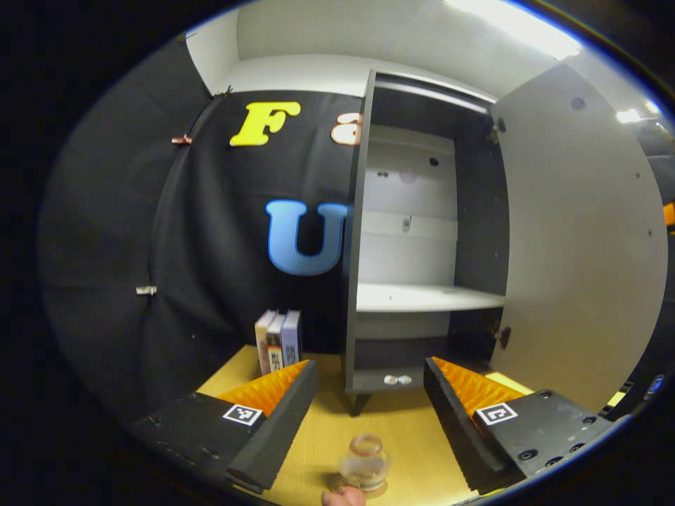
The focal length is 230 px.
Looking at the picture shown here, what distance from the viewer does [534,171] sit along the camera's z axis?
28.9cm

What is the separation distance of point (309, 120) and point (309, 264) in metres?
0.685

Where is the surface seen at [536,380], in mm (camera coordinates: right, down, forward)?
(351, 272, 221)

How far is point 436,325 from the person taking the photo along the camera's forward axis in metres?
0.617

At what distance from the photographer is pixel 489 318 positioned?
41.8 cm

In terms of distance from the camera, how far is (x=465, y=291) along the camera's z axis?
51.2cm

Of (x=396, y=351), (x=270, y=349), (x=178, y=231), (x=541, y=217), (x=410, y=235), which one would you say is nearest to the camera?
(x=541, y=217)

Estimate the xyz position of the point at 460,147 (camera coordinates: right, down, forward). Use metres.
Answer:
(0.399, -0.409, 0.595)

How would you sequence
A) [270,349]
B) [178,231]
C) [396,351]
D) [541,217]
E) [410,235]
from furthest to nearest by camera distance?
[178,231]
[410,235]
[396,351]
[270,349]
[541,217]

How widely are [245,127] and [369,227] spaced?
2.412 feet

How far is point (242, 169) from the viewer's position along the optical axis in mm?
765

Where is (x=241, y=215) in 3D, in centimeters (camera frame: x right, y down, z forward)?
(-35.6, -15.5, 76.4)

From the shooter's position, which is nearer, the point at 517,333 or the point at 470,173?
the point at 517,333

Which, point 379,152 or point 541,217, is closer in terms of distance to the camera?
point 541,217

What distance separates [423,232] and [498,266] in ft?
0.867

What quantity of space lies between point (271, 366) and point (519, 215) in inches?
25.55

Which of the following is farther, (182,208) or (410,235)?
(182,208)

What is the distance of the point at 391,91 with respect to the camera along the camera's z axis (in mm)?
397

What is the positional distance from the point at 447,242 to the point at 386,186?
0.275 m

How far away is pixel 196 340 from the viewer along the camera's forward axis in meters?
0.736

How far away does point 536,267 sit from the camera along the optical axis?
0.964 feet

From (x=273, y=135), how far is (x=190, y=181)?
401 millimetres

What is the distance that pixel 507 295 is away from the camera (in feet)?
1.218
